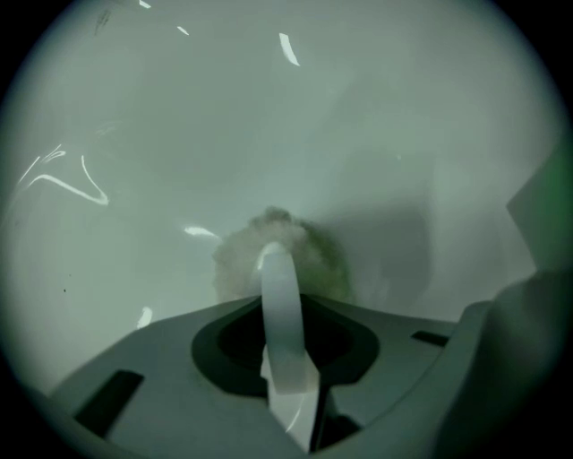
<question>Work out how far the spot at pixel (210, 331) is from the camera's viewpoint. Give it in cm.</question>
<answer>5.0 centimetres</answer>
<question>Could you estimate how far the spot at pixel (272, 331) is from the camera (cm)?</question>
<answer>7.8 centimetres</answer>
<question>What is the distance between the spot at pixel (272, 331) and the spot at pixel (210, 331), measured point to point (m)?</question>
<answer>0.044 metres</answer>
